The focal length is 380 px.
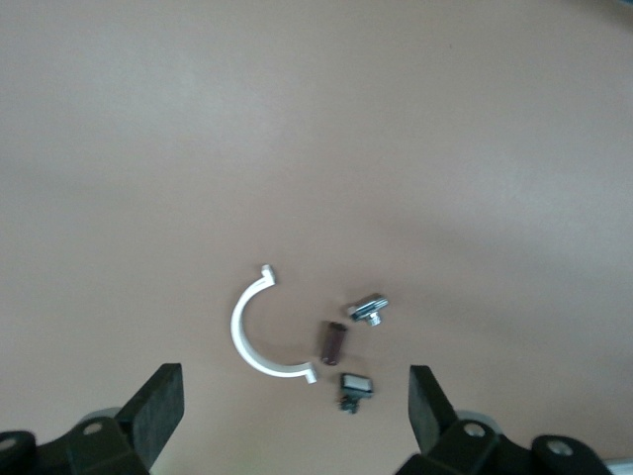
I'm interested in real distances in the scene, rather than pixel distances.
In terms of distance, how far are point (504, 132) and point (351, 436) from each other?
1.773ft

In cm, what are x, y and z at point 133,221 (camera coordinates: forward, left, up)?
(57.1, 27.9, 3.1)

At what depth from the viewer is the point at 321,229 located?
1.880 feet

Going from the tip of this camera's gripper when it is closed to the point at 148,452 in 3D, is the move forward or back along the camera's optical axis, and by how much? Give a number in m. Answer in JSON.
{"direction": "back", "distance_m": 0.034}

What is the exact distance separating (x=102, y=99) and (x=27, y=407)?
52.2 cm

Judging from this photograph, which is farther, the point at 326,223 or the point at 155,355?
the point at 155,355

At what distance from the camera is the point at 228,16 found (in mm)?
512

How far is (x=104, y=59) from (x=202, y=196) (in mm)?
226

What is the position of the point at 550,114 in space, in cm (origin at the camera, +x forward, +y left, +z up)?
(53.7, -32.6, 18.0)

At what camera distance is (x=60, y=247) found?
58.0cm

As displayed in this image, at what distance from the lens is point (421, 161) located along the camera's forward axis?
1.810 feet

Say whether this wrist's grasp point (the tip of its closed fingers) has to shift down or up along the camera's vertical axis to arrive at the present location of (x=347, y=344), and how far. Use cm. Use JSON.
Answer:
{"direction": "down", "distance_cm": 10.2}

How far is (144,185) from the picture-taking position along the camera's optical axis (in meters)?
0.560

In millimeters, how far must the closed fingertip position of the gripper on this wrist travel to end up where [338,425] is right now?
539

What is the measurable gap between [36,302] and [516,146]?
76.8cm

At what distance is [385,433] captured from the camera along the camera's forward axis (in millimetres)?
646

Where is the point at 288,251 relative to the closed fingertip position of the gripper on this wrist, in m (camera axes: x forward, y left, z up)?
(0.416, 0.037, 0.047)

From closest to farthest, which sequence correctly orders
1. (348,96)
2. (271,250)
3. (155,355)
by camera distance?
1. (348,96)
2. (271,250)
3. (155,355)

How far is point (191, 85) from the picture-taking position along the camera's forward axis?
1.741ft

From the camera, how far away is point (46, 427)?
2.117ft

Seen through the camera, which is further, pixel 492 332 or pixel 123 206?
pixel 492 332

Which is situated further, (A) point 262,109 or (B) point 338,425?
(B) point 338,425

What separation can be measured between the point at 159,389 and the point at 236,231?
45.5cm

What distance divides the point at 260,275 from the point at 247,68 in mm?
297

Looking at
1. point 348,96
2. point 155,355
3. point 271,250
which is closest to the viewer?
point 348,96

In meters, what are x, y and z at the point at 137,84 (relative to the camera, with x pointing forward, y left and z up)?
(0.530, 0.253, 0.219)

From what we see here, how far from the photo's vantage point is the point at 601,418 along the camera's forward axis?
2.095 ft
